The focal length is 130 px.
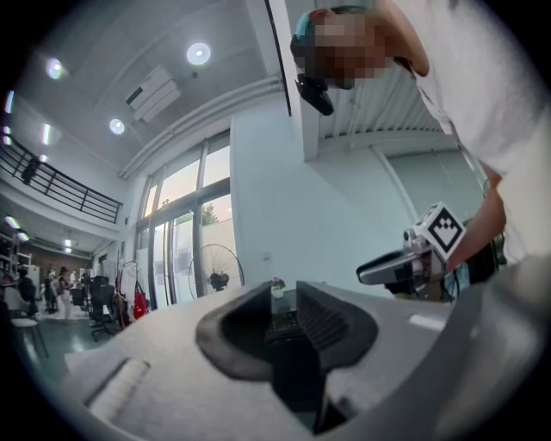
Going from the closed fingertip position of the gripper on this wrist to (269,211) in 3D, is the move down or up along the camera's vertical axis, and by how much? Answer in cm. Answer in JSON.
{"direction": "up", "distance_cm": 14.9}

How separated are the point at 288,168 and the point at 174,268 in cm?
266.5

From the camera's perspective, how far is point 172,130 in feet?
7.782

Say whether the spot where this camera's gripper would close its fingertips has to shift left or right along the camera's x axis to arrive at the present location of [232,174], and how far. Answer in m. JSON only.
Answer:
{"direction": "left", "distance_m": 0.731}

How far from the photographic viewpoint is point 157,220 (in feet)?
7.792

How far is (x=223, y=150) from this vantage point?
2.646 meters

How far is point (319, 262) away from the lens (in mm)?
1329

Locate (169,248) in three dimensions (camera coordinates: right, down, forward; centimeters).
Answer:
(-217.5, 58.8, 211.3)

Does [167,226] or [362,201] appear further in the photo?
[167,226]

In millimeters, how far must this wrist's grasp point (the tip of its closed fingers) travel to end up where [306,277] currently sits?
1366

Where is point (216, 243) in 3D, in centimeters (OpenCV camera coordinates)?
(-100.5, 39.6, 198.2)

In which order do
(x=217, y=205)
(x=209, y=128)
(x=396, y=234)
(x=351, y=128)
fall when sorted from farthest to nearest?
(x=209, y=128), (x=217, y=205), (x=351, y=128), (x=396, y=234)

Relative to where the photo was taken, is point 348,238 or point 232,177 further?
point 232,177

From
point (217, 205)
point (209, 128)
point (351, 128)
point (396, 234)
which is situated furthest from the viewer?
point (209, 128)

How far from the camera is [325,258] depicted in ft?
4.355

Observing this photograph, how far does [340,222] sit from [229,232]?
5.277 feet

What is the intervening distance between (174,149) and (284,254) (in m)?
3.982

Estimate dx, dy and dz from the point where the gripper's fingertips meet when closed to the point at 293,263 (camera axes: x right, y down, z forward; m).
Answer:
(0.157, 0.432, 1.272)

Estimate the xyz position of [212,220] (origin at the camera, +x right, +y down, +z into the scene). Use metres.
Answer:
(-1.161, 0.032, 2.141)

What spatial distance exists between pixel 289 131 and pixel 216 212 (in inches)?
73.88

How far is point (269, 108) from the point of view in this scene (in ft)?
7.417

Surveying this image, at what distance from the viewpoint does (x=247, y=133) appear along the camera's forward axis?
214.0 centimetres

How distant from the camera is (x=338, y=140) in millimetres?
1569

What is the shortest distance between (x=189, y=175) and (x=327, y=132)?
297.5 centimetres

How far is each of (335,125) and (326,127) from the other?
4.54 inches

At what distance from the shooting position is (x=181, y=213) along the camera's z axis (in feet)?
7.593

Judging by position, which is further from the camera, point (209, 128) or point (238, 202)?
point (209, 128)
